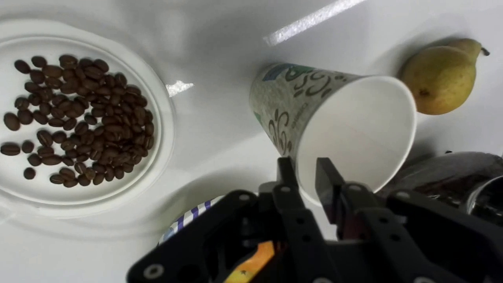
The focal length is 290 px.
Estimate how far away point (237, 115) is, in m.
0.262
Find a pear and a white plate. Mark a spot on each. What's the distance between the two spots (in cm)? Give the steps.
Pear: pixel (436, 78), depth ≈ 26.1 cm
White plate: pixel (166, 133), depth ≈ 23.5 cm
Gap in the image plane ≈ 24.2 cm
Depth gap = 26.1 - 23.5 = 2.6 cm
Distance = sqrt(gap in the image plane^2 + depth gap^2) = sqrt(24.2^2 + 2.6^2) = 24.3 cm
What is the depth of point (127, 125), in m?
0.223
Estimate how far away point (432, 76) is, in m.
0.263
